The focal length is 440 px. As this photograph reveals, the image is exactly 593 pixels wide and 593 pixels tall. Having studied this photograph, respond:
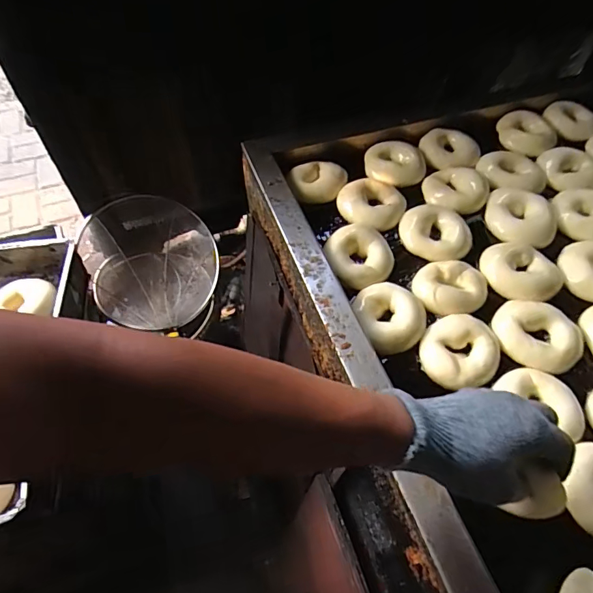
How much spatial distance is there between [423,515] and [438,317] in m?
0.255

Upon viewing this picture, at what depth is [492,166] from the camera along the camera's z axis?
29.48 inches

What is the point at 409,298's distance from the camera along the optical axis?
573 mm

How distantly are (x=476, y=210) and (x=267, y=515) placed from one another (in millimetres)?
852

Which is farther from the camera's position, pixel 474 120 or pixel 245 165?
pixel 474 120

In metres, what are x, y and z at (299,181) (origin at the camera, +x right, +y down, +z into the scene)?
(0.005, -0.181, 0.696)

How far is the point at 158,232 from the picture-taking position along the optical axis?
1261 millimetres

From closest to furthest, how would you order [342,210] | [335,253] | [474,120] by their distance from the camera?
1. [335,253]
2. [342,210]
3. [474,120]

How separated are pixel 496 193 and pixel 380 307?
0.302 metres

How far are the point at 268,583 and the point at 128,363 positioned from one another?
98.9 cm

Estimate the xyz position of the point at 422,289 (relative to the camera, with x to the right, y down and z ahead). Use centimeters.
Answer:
(17.0, -1.0, 59.9)

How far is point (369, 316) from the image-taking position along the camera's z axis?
0.568 metres

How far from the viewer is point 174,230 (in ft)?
4.114

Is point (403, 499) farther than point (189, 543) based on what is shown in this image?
No

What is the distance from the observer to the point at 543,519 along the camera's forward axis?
400mm

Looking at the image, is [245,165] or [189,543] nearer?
[245,165]

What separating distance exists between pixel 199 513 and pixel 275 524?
19.4cm

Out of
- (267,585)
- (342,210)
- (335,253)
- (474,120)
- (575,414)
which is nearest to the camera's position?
(575,414)

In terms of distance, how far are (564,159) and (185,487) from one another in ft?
3.532

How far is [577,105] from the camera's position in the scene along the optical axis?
2.783 feet

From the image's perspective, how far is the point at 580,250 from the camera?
647 mm

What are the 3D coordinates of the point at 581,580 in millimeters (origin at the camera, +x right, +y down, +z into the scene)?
(246, 245, 383)

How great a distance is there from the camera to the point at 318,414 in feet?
0.924
